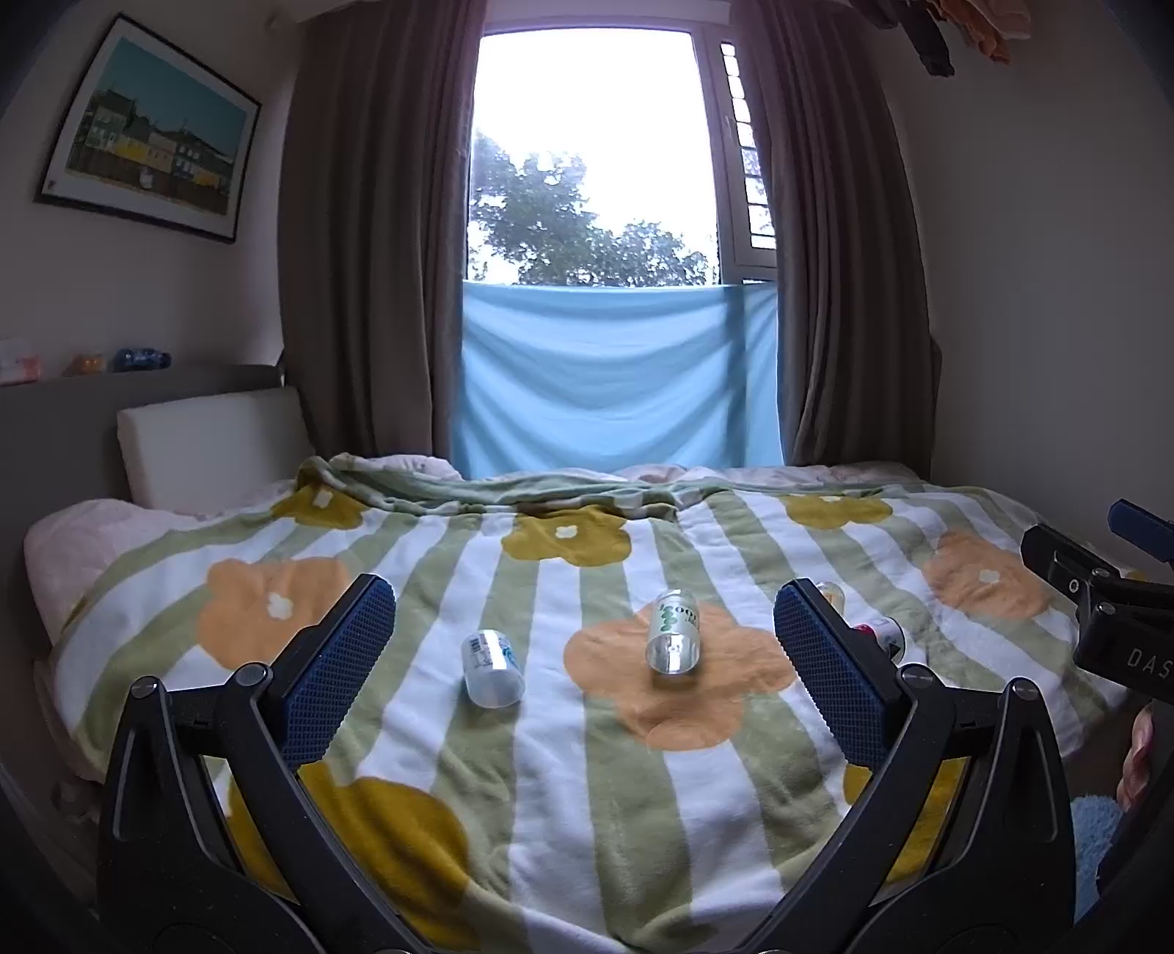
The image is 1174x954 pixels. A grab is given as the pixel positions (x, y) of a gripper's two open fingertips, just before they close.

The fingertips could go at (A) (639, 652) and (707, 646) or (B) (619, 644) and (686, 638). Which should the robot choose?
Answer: A

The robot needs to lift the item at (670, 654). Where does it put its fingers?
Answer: [[641, 627], [704, 630]]

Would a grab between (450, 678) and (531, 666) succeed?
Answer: Yes

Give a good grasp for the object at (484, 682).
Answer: [[455, 677], [522, 663]]

